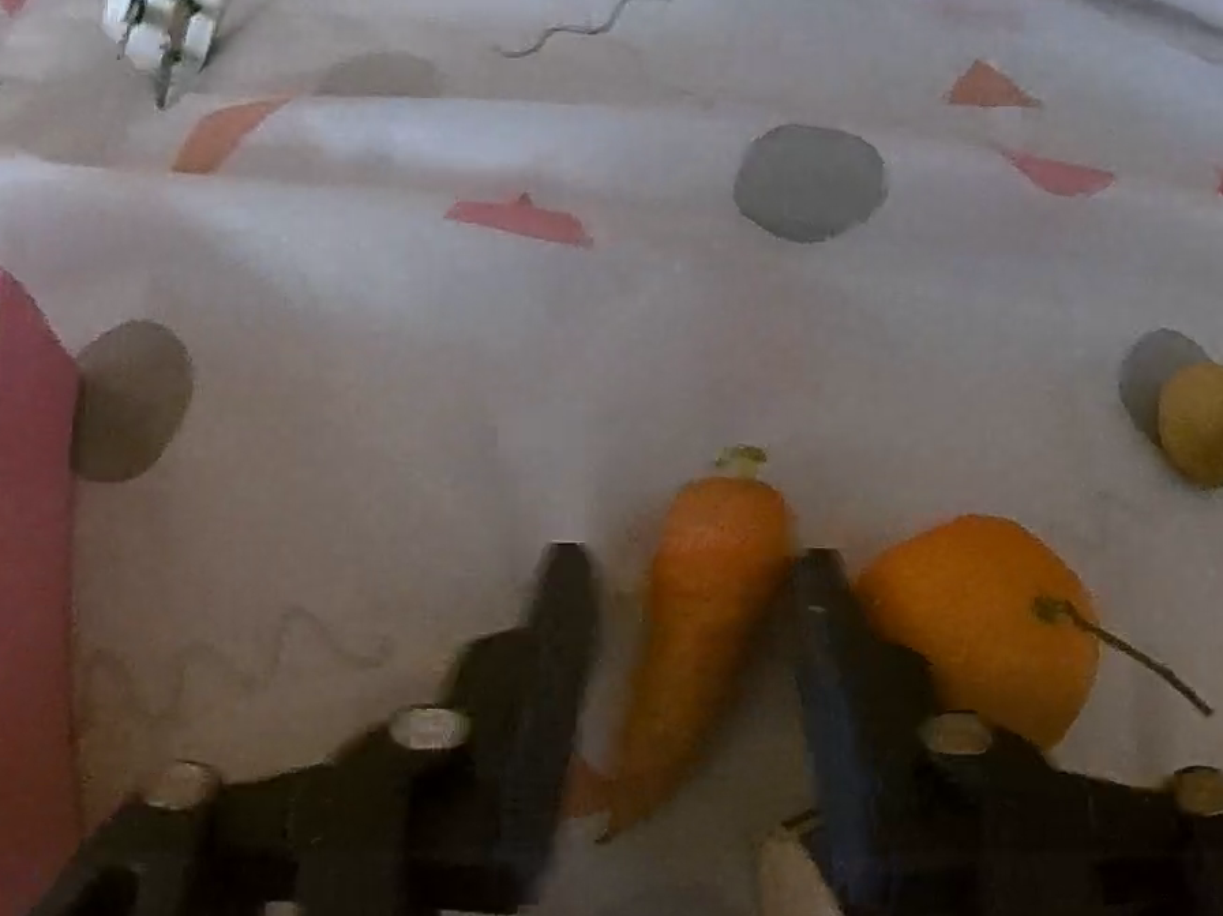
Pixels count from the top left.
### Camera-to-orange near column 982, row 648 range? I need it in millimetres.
102

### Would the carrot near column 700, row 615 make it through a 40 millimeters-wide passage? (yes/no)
Yes

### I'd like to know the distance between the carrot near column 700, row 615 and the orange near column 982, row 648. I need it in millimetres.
39

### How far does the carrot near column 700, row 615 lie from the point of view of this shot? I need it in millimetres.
112

